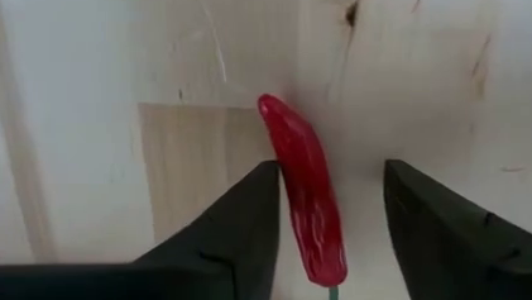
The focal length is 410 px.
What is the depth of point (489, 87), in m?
0.099
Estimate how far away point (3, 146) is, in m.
0.120
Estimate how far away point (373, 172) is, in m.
0.111
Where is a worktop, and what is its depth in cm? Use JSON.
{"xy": [490, 31], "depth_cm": 9.4}
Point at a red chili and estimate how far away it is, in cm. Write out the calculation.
Position in the image: (308, 194)
Opposite edges: (289, 204), (334, 191)
Size in the image = √((334 − 289)² + (204 − 191)²) = 47 px
True size ≈ 1.2 cm
Depth = focal length × true size ÷ size in the image = 410 × 1.2 ÷ 47 = 10.5 cm
